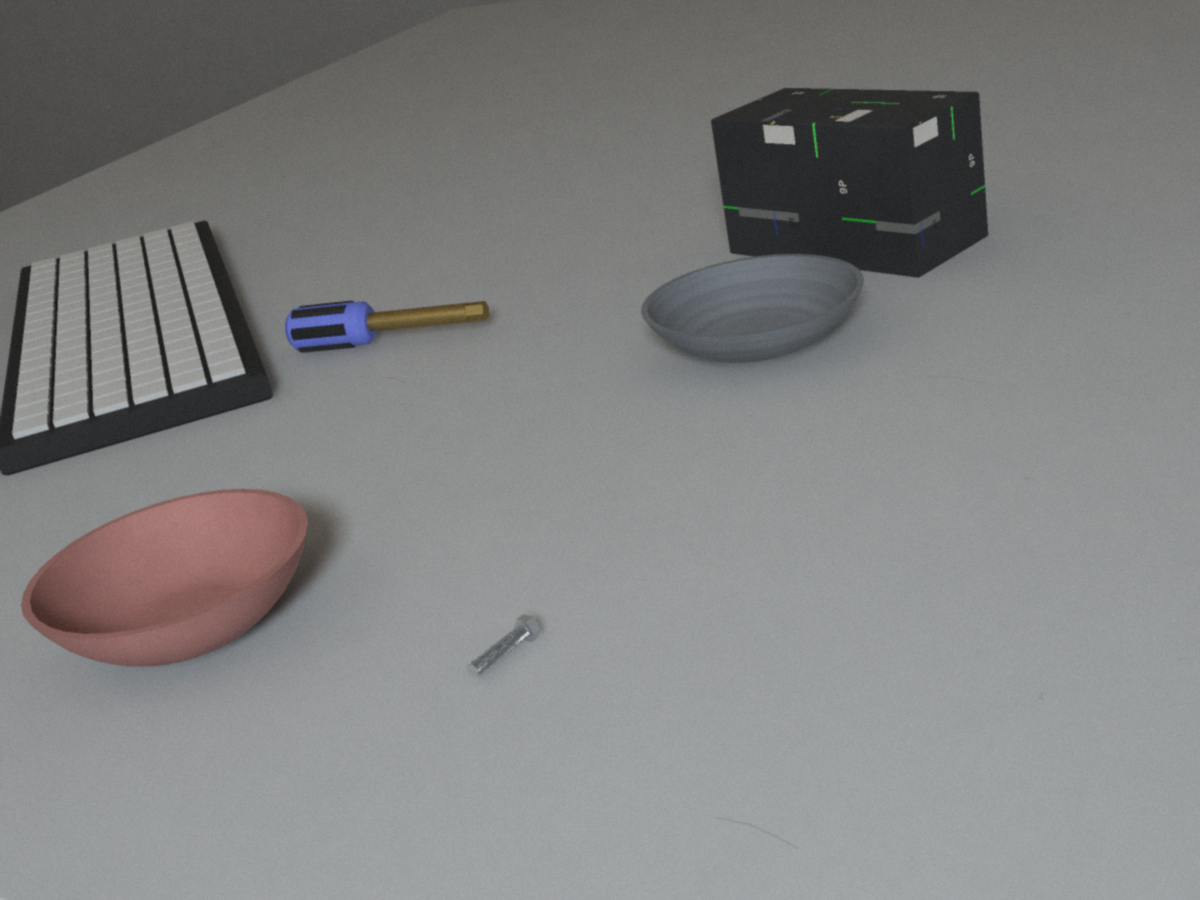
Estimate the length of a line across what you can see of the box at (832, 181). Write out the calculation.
Physical size ≈ 13.6 cm
Edges: (719, 179), (984, 185)
Size in pixels = √((984 - 719)² + (185 - 179)²) = 265 px
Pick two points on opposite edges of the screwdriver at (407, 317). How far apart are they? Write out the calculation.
Physical size ≈ 10.9 cm
Edges: (285, 331), (488, 309)
Size in pixels = √((488 - 285)² + (331 - 309)²) = 204 px
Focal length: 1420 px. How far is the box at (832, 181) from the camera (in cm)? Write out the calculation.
Depth = focal length · physical size / size in pixels = 1420 · 13.6 / 265 = 72.9 cm
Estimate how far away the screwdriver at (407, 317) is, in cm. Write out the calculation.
Depth = focal length · physical size / size in pixels = 1420 · 10.9 / 204 = 75.9 cm
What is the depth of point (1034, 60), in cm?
104.4
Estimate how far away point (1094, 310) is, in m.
0.614
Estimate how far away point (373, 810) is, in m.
0.394
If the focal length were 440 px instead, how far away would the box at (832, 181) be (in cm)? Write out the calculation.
Depth = focal length · physical size / size in pixels = 440 · 13.6 / 265 = 22.6 cm
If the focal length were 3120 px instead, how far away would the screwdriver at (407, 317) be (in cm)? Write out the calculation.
Depth = focal length · physical size / size in pixels = 3120 · 10.9 / 204 = 166.7 cm
